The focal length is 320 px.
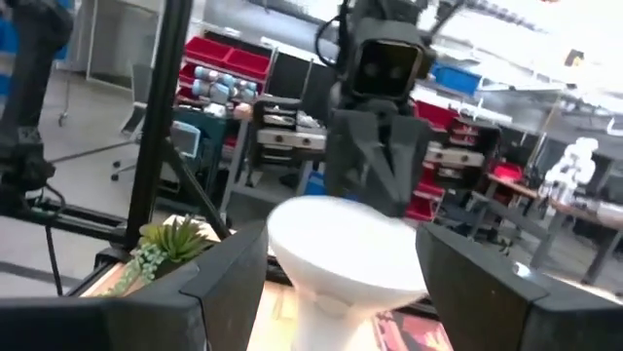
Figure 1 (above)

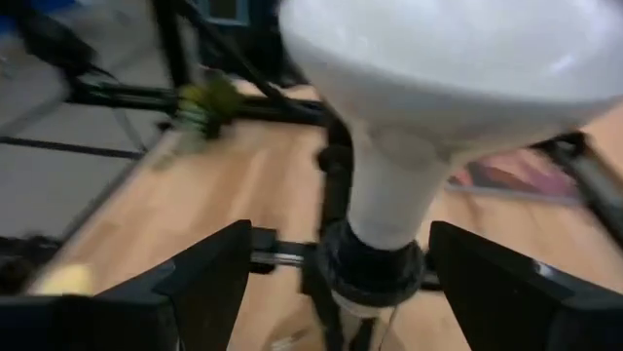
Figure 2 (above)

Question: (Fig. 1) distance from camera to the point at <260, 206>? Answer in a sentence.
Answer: I'd say 2.60 meters.

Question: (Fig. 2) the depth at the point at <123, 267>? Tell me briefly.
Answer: Approximately 0.38 meters.

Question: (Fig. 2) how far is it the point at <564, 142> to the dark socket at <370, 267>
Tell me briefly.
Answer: roughly 0.63 meters

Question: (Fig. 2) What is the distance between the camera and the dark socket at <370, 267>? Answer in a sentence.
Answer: The camera is 0.16 meters from the dark socket at <370, 267>.

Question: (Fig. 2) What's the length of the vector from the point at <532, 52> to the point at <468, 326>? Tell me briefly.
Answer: Somewhere around 0.08 meters.

